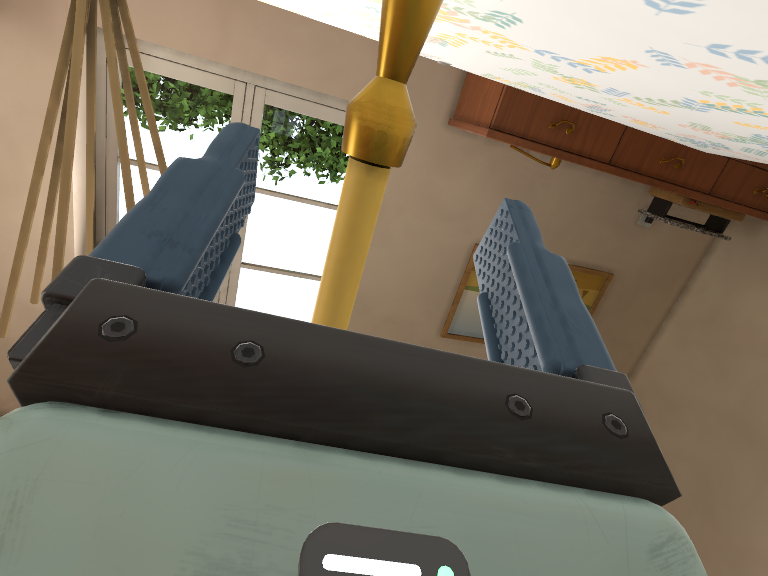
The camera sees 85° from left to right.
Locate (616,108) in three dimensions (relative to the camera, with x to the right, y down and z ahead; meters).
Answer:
(0.458, -0.354, 0.826)

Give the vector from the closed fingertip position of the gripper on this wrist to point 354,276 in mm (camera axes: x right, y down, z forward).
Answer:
(-13, 26, 69)

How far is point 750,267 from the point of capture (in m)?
2.159

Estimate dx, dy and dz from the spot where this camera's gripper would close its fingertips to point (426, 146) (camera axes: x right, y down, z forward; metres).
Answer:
(0.191, -0.596, 1.711)

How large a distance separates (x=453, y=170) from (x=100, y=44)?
1536mm

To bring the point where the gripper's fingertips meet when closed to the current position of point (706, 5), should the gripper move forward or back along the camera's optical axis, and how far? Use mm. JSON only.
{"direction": "forward", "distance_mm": 118}

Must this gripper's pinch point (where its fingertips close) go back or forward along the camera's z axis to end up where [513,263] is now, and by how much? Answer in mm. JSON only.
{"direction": "back", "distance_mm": 28}

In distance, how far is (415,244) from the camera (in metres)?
2.062

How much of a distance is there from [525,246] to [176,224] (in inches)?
3.72

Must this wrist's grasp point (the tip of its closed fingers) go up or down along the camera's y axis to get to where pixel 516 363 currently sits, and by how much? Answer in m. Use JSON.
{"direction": "down", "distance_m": 0.052}

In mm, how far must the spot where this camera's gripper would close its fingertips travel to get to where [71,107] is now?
119

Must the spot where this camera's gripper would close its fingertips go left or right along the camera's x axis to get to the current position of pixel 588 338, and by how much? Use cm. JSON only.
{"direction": "right", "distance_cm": 5.2}

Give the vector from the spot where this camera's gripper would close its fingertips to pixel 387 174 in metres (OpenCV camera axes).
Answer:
(0.004, -0.023, 0.052)

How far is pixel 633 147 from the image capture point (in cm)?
155.4

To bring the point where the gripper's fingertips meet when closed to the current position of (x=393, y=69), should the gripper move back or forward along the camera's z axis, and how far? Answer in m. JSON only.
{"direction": "forward", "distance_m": 0.030}

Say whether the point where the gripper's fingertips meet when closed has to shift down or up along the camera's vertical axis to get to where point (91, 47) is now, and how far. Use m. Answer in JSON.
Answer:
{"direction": "up", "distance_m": 0.064}

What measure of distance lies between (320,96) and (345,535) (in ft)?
6.782

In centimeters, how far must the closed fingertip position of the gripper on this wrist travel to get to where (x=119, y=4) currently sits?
12.5

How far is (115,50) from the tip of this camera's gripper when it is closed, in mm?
117

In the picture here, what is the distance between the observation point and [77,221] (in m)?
1.787
